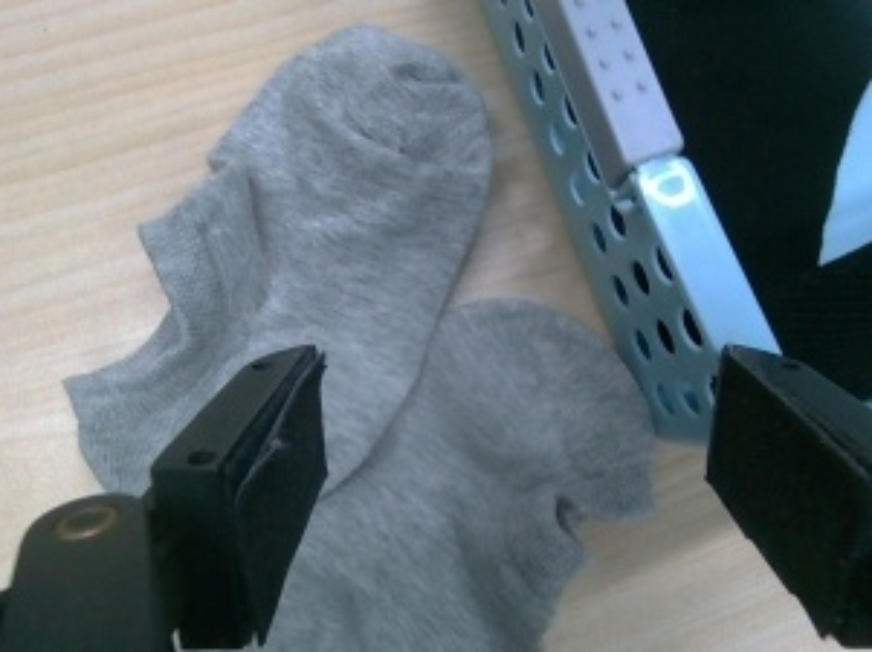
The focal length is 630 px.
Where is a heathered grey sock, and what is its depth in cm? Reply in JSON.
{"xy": [305, 253], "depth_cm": 17.4}
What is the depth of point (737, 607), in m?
0.181
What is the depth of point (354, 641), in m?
0.161
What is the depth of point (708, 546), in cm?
18.2
